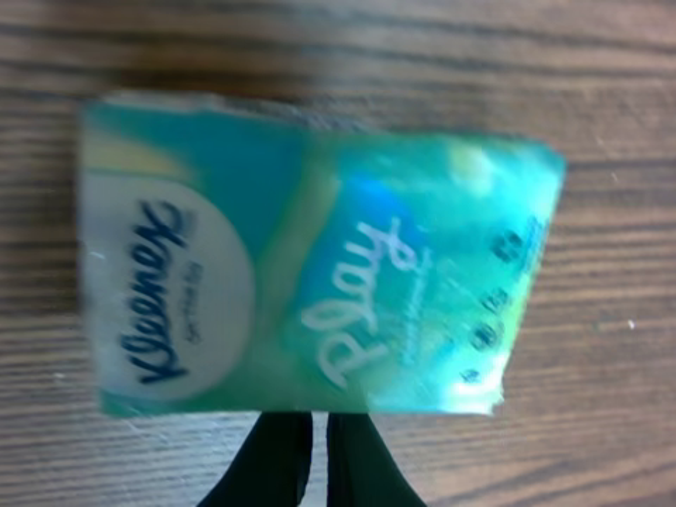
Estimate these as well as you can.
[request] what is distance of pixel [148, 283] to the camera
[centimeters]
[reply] Roughly 6.6 centimeters from the viewpoint.
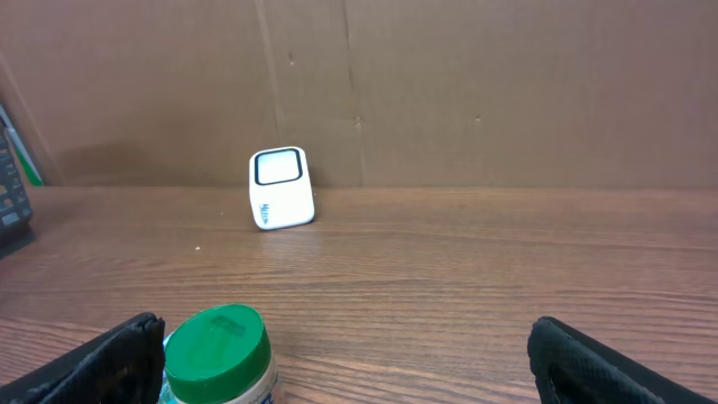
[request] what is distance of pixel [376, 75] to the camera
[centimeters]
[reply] Roughly 57.0 centimeters from the viewpoint.
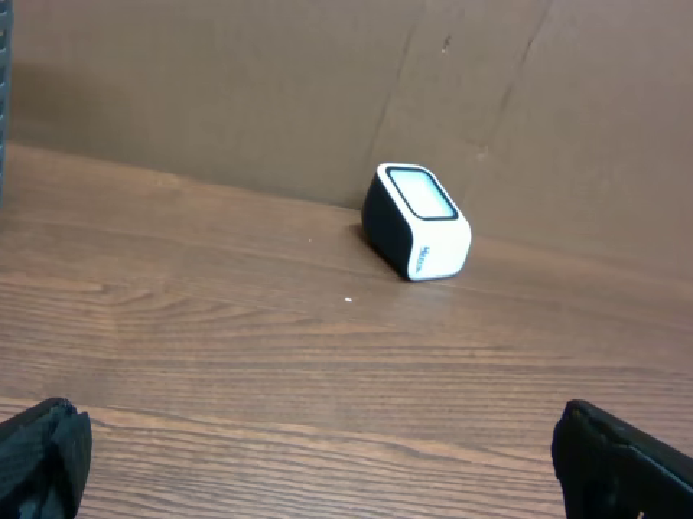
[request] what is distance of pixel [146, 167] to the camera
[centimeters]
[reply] Roughly 57.4 centimeters from the viewpoint.
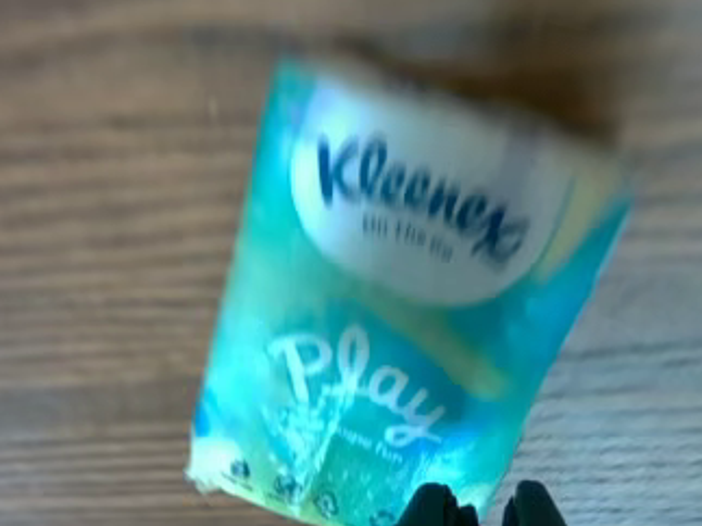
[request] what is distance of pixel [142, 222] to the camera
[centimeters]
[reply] Roughly 14.2 centimeters from the viewpoint.
